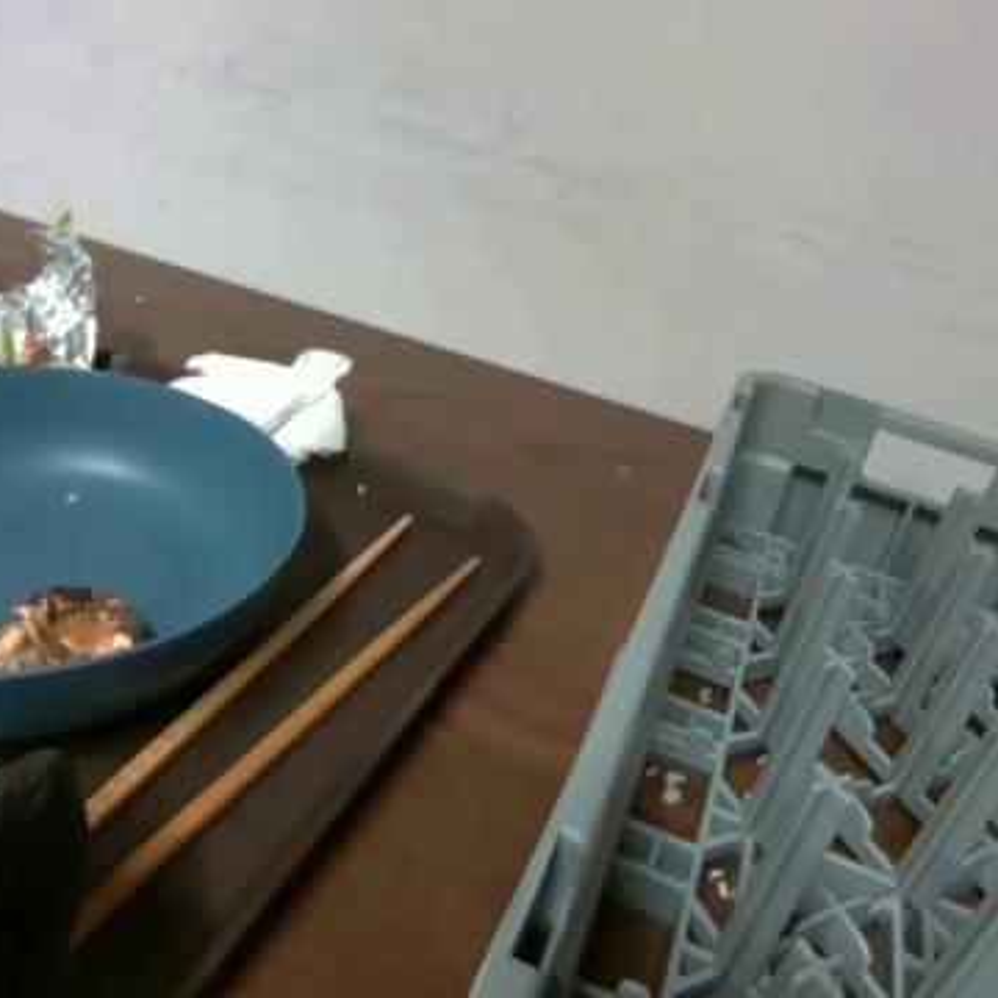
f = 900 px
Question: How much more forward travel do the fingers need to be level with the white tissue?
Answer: It's 0.372 metres.

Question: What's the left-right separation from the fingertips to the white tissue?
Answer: Maybe 0.140 metres left.

